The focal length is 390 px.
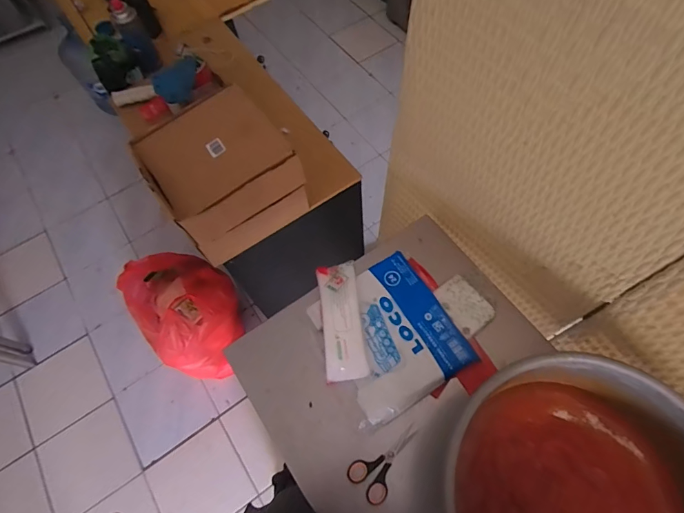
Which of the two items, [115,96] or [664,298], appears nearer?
[664,298]

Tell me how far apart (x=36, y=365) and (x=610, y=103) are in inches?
76.52

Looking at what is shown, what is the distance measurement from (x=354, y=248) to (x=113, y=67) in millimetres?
892

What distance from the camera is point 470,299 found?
0.748 m

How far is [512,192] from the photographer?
25.37 inches

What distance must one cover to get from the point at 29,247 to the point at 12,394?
0.667m

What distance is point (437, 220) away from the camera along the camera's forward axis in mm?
878

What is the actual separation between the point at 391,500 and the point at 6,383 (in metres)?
1.568

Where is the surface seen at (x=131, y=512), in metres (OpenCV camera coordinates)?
(-0.680, 0.830, 1.297)

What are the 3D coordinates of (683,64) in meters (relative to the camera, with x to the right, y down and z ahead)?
(0.325, -0.182, 0.366)

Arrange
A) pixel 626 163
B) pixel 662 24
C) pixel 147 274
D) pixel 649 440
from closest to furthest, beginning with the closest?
pixel 662 24 < pixel 626 163 < pixel 649 440 < pixel 147 274

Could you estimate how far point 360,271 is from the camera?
757 mm

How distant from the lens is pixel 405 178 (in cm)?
90.5

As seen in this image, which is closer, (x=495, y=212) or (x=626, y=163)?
(x=626, y=163)

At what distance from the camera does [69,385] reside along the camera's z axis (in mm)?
1516

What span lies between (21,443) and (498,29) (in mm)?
1860

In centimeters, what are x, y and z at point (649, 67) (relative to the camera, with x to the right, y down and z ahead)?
(31.1, -19.1, 38.9)

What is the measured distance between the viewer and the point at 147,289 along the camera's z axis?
1416 mm

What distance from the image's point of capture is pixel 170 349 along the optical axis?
48.30 inches

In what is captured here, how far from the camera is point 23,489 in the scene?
4.447ft

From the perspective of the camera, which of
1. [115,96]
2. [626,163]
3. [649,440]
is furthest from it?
[115,96]

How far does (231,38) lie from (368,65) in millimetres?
1321

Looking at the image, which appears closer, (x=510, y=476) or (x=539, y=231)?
(x=510, y=476)
